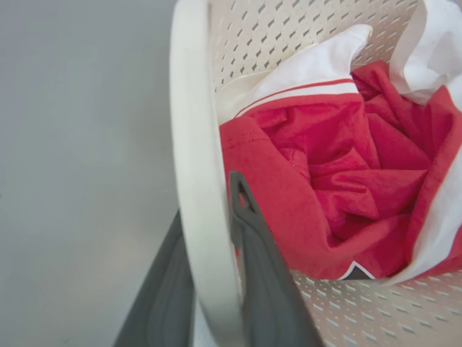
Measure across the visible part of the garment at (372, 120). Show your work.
Actual size ≈ 16.9 cm
Edges: (353, 26), (406, 279)
Apparent size = √((406 - 353)² + (279 - 26)²) = 258 px
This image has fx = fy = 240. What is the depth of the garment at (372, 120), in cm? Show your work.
Distance = focal length · actual size / apparent size = 240 · 16.9 / 258 = 15.7 cm
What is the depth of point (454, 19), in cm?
15.3
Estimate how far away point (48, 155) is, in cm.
18.8
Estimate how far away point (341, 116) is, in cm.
14.7
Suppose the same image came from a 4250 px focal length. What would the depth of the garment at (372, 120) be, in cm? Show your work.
Distance = focal length · actual size / apparent size = 4250 · 16.9 / 258 = 278.4 cm
